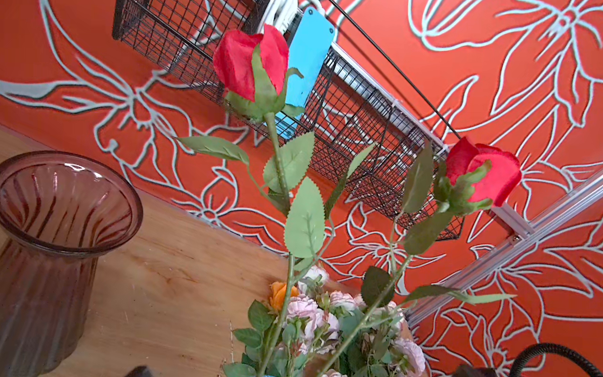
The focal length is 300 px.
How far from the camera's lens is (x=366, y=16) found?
0.479m

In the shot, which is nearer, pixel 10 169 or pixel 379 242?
pixel 10 169

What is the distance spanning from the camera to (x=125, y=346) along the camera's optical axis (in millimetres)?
378

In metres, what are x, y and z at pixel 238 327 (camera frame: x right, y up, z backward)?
(-0.107, -0.221, -0.502)

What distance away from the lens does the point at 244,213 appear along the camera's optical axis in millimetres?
662

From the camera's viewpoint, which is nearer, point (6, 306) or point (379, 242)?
point (6, 306)

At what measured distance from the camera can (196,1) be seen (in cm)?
44.4

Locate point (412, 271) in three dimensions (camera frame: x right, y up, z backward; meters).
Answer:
(0.311, -0.219, -0.839)

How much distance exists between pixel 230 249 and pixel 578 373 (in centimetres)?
75.3

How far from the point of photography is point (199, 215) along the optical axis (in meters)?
0.647

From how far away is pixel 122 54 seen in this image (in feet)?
1.553

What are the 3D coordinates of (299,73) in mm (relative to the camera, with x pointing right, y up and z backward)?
(-2, 129, -377)

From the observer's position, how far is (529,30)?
516mm

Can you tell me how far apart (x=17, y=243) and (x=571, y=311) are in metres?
0.943

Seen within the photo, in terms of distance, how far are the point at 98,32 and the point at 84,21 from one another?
0.019 meters

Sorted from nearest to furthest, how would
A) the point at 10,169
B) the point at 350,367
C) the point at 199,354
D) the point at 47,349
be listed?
the point at 10,169
the point at 47,349
the point at 199,354
the point at 350,367

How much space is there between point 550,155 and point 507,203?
12.6cm

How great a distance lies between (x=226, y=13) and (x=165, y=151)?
249 mm

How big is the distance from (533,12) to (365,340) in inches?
24.17

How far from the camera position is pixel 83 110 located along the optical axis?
508mm

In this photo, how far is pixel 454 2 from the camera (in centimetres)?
48.0

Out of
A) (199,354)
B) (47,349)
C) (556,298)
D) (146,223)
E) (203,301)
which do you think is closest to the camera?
(47,349)

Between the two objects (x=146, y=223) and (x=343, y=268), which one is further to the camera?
(x=343, y=268)
